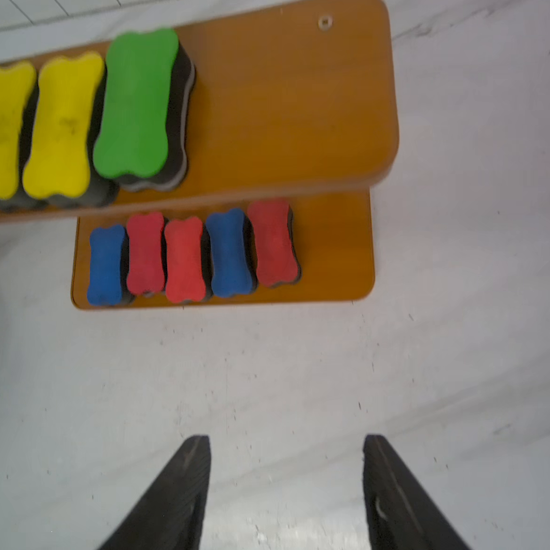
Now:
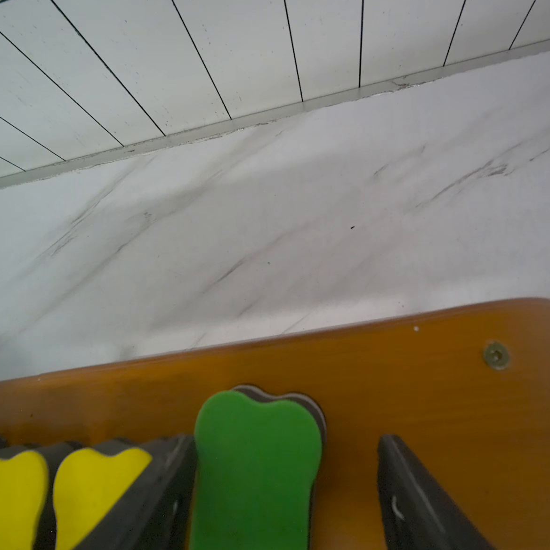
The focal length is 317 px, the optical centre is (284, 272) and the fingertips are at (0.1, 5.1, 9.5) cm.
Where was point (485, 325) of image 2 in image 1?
[322, 5]
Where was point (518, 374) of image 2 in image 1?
[335, 32]
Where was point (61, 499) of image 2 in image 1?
[43, 78]
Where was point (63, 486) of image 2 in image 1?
[45, 76]
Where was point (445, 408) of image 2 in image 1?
[289, 54]
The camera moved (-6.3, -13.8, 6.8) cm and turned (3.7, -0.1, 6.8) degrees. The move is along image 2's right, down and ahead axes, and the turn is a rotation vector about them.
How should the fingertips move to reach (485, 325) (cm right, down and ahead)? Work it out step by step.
In image 1: (322, 5)
Lens distortion: small, but non-square pixels can throw off triangulation
Depth ≈ 10.6 cm
Right of the camera ≈ 6.7 cm
Down from the camera ≈ 1.6 cm
From the fingertips = (right, down, depth) - fingertips = (6.7, 1.6, 10.6) - (0.1, 5.1, 9.5) = (6.6, -3.5, 1.1) cm
Between the fingers? no
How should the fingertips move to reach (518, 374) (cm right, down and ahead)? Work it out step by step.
In image 1: (335, 32)
Lens distortion: small, but non-square pixels can throw off triangulation
Depth ≈ 10.2 cm
Right of the camera ≈ 7.6 cm
Down from the camera ≈ 3.1 cm
From the fingertips = (right, down, depth) - fingertips = (7.6, 3.1, 10.2) - (0.1, 5.1, 9.5) = (7.5, -2.0, 0.7) cm
Between the fingers? no
